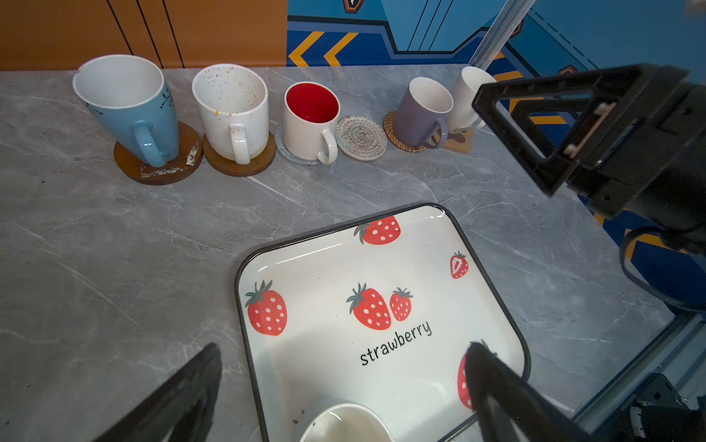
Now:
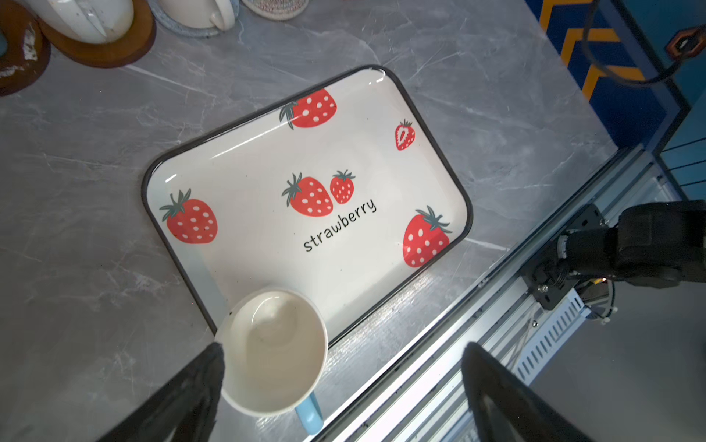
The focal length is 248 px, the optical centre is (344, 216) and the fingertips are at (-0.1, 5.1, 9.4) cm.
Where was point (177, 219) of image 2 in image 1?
[255, 307]
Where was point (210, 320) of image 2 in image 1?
[263, 421]
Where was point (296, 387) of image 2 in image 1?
out of view
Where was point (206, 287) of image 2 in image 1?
[266, 384]
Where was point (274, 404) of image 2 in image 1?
out of view
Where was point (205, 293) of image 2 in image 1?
[264, 390]
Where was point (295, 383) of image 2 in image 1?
out of view
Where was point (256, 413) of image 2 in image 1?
out of view
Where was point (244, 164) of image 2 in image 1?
[319, 267]
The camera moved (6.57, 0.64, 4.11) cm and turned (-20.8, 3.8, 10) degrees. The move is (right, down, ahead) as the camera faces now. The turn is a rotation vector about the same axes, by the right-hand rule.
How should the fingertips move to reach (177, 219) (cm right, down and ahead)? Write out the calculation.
Same point in image 1: (255, 307)
Lens distortion: small
With the camera's turn undone = (255, 307) rotated by (20.8, -3.8, -10) degrees = (252, 229)
Parallax in x = 252 - 177 = 75 px
Pixels from centre = 252 - 344 = -92 px
Depth = (focal length · move right - pixels from centre · move ahead) / parallax = (248 · 6.57 - (-92) · 4.11) / 75 = (1629.36 - (-378.12)) / 75 = 2007.48 / 75 = 26.8 cm
Right of the camera = (x - centre x) · depth / focal length = (177 - 344) · 26.8 / 248 = -18.0 cm
Down from the camera = (y - centre y) · depth / focal length = (219 - 216) · 26.8 / 248 = 0.3 cm
Offset = (right, down, depth) - fingertips = (-18.0, 0.3, 26.8) - (-0.1, 5.1, 9.4) = (-17.9, -4.8, 17.4) cm
Would the fingertips close on that exact spot? no
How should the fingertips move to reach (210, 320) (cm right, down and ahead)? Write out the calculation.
Same point in image 1: (263, 421)
Lens distortion: small
With the camera's turn undone = (263, 421) rotated by (20.8, -3.8, -10) degrees = (286, 312)
Parallax in x = 286 - 210 = 76 px
Pixels from centre = 286 - 344 = -58 px
Depth = (focal length · move right - pixels from centre · move ahead) / parallax = (248 · 6.57 - (-58) · 4.11) / 76 = (1629.36 - (-238.38)) / 76 = 1867.74 / 76 = 24.6 cm
Right of the camera ≈ -13.2 cm
Down from the camera ≈ 9.6 cm
Offset = (right, down, depth) - fingertips = (-13.2, 9.6, 24.6) - (-0.1, 5.1, 9.4) = (-13.1, 4.5, 15.2) cm
Would the fingertips close on that exact spot? no
